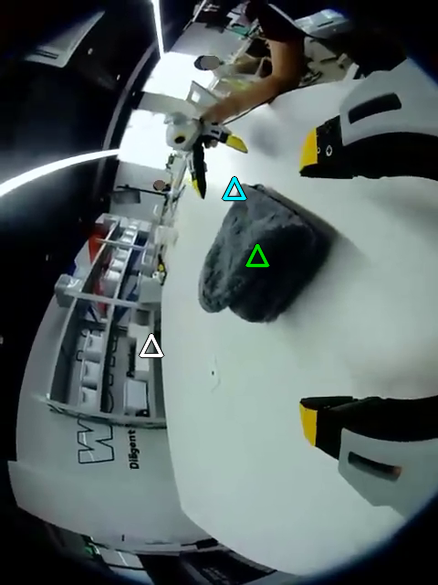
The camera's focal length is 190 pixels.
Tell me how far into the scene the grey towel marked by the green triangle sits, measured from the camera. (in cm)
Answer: approximately 16.6 centimeters
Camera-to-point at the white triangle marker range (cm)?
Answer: approximately 223.9 centimeters
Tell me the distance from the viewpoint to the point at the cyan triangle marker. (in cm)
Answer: approximately 42.5 centimeters
